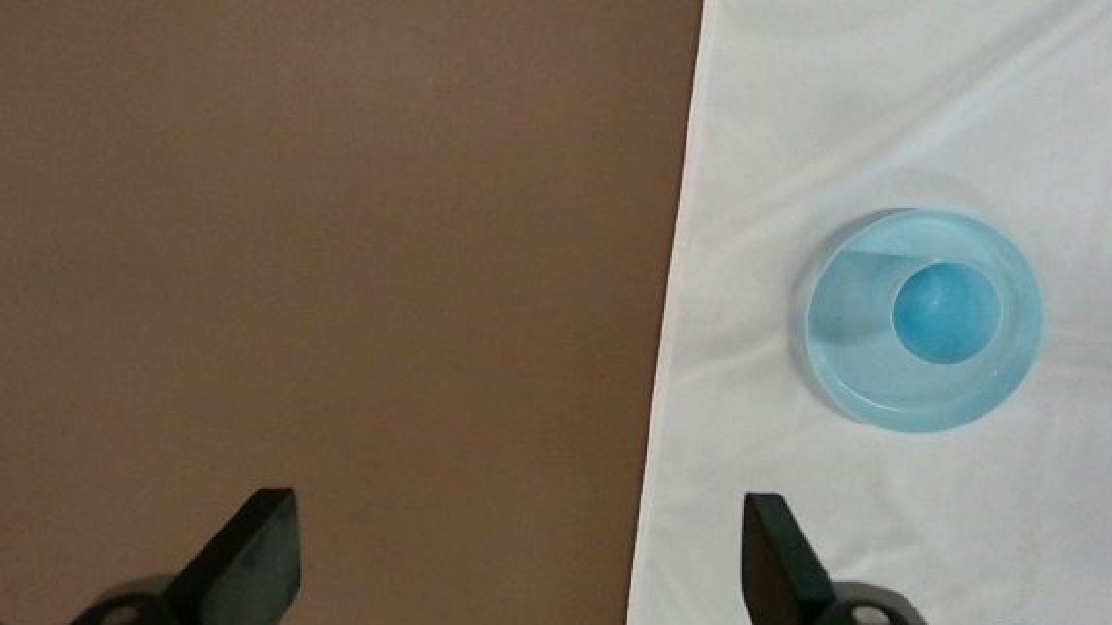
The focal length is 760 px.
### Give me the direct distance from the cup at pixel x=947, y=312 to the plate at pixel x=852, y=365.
8.4cm

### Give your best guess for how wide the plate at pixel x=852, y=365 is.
18.7cm

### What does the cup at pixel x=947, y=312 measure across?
18.8cm

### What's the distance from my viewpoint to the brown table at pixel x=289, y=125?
63.1cm

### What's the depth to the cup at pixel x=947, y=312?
59.7cm

